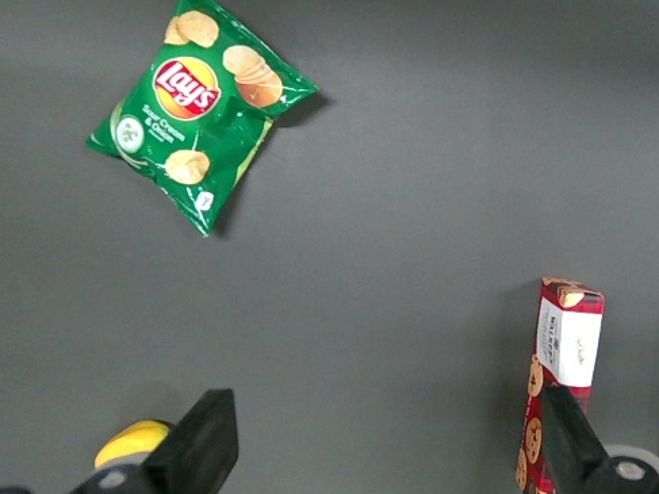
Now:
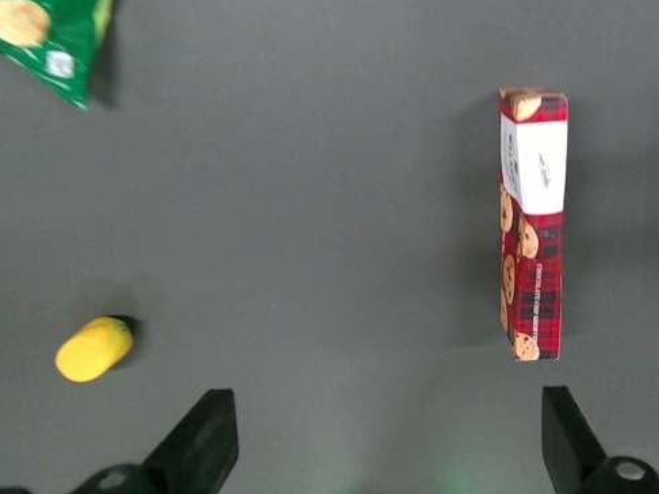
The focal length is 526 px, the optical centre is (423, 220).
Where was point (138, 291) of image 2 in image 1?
[192, 401]
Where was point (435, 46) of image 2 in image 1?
[496, 235]
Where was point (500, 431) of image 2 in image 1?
out of view
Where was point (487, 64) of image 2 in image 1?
[535, 255]
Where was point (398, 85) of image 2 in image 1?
[462, 260]
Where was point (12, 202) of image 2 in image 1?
[108, 302]
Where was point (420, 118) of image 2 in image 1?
[474, 288]
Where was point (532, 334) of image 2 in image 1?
out of view
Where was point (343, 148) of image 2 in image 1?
[407, 302]
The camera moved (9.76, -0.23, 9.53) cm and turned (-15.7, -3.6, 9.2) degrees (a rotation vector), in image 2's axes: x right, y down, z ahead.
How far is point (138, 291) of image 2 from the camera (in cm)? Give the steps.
In image 1: (192, 401)
Lens distortion: small
Corrected for the turn = (192, 401) rotated by (15.7, 3.6, -9.2) degrees = (261, 277)
Parallax in x = 261 - 138 = 123 px
Pixels from centre = 261 - 423 = -162 px
Depth = (focal length * move right - pixels from centre * move ahead) / parallax = (526 * 9.76 - (-162) * 9.53) / 123 = (5133.76 - (-1543.86)) / 123 = 6677.62 / 123 = 54.3 cm
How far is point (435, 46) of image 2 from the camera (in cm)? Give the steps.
In image 1: (496, 235)
Lens distortion: small
Corrected for the turn = (496, 235) rotated by (15.7, 3.6, -9.2) degrees = (523, 73)
Parallax in x = 523 - 435 = 88 px
Pixels from centre = 523 - 423 = 100 px
Depth = (focal length * move right - pixels from centre * move ahead) / parallax = (526 * 9.76 - 100 * 9.53) / 88 = (5133.76 - 953) / 88 = 4180.76 / 88 = 47.5 cm
